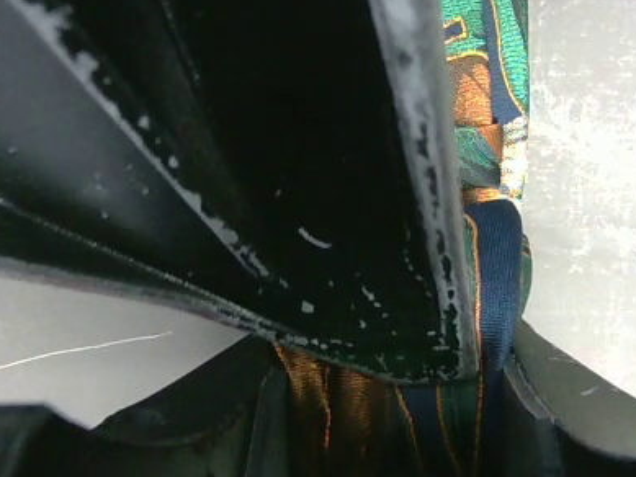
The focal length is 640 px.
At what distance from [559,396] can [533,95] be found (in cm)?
8.0

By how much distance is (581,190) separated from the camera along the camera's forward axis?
0.142 m

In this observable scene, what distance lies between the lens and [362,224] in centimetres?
7.2

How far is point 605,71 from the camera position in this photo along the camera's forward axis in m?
0.135

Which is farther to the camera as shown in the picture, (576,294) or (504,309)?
(576,294)

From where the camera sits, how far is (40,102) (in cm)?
6.4

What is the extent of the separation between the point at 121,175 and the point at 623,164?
0.375ft

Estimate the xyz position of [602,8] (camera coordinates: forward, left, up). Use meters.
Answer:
(0.132, -0.062, 0.050)

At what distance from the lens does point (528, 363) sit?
3.65 inches

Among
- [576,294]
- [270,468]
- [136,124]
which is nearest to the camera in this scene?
[136,124]

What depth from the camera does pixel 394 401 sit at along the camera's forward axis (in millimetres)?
105

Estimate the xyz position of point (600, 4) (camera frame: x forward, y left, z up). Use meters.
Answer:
(0.131, -0.062, 0.051)

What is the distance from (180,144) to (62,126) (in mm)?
11

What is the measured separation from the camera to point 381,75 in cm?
5.8

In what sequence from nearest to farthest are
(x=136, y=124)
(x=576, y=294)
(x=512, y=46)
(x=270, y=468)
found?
(x=136, y=124), (x=270, y=468), (x=512, y=46), (x=576, y=294)

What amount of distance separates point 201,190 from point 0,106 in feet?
0.067

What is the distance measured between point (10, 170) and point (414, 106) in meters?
0.041

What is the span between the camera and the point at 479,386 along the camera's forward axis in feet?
0.336

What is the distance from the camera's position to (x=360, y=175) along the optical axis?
67mm

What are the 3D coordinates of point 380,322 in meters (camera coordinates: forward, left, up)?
(0.085, -0.008, -0.011)

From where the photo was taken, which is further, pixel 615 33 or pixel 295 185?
pixel 615 33

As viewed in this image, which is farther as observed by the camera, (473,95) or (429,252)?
(473,95)
